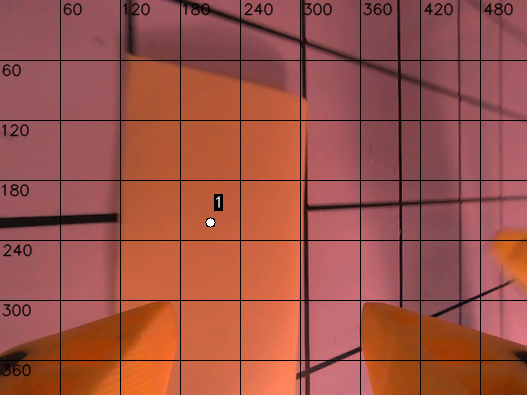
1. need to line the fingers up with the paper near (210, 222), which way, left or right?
Left
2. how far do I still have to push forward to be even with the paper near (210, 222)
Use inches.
2.7 inches
